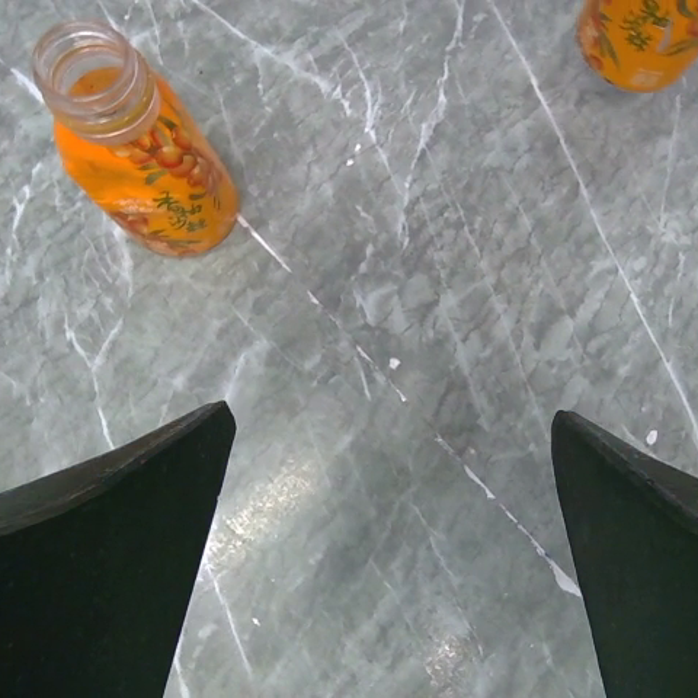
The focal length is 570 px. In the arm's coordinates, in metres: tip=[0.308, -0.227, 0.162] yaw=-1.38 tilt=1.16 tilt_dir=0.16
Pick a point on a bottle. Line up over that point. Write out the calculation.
Bottle: at (131, 146)
Spot straight below the gripper: (386, 466)
Gap right in the image ≈ -0.106 m
Gap up in the image ≈ 0.117 m
Image right, in the arm's axes = (cos(yaw), sin(yaw)) = (cos(-1.38), sin(-1.38)) = (0.190, -0.982)
Image up, in the arm's axes = (-sin(yaw), cos(yaw)) = (0.982, 0.190)
Move = gap right * image right + gap up * image up = -0.106 * (0.190, -0.982) + 0.117 * (0.982, 0.190) = (0.095, 0.126) m
Goal = tip + move = (0.308, -0.227) + (0.095, 0.126) = (0.403, -0.101) m
Length of the move = sqrt(0.095^2 + 0.126^2) = 0.158 m
Already lined up (within 0.02 m)? 0.158 >= 0.02, so no
